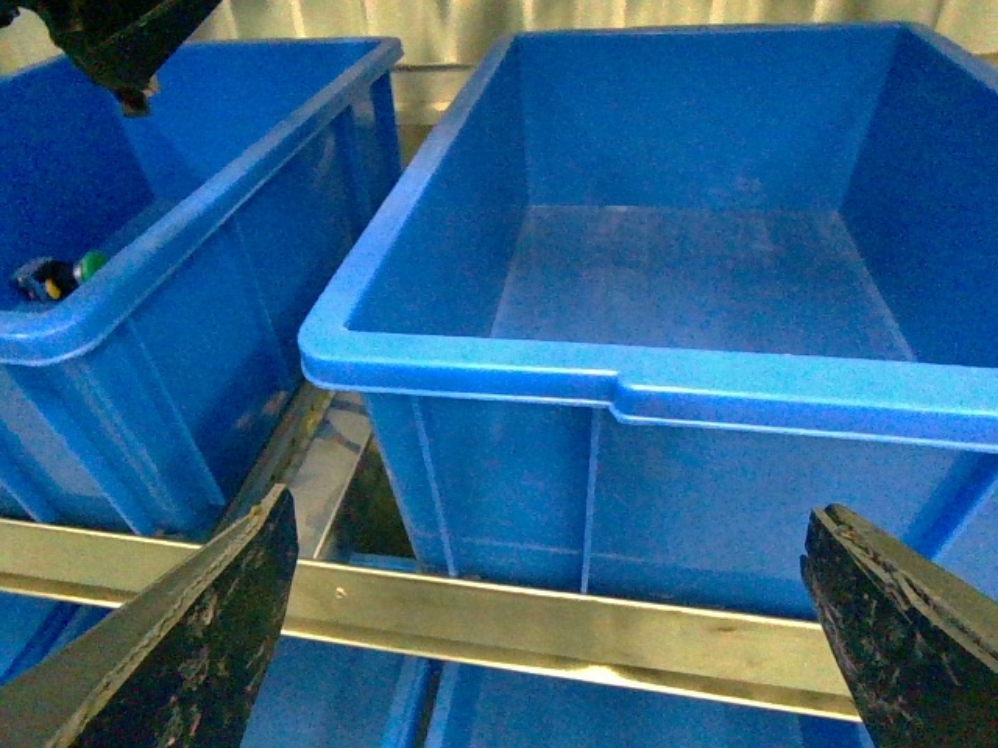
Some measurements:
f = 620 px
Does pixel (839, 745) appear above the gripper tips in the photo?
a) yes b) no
b
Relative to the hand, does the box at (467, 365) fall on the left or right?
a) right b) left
b
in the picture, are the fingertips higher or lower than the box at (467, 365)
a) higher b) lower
b
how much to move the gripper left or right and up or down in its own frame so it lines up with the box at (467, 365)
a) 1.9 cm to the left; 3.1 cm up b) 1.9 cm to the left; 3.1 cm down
b
